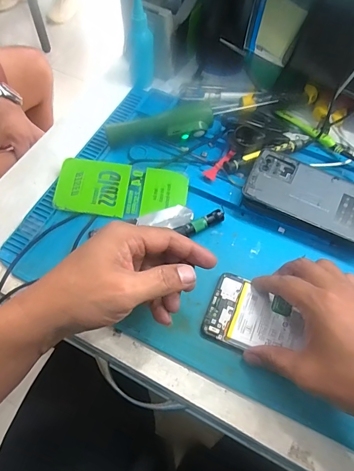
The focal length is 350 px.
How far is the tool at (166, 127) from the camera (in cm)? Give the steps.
Edge pixels: (105, 136), (213, 112)
True size across the view: about 14.0 cm
Size in the image = sqrt((213 - 105)^2 + (136 - 112)^2) = 111 px
Depth = focal length * true size / size in the image = 350 * 14.0 / 111 = 44.1 cm
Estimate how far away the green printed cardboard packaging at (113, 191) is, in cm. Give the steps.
Edge pixels: (56, 183), (186, 199)
True size across the view: about 15.5 cm
Size in the image = sqrt((186 - 56)^2 + (199 - 183)^2) = 131 px
Depth = focal length * true size / size in the image = 350 * 15.5 / 131 = 41.4 cm
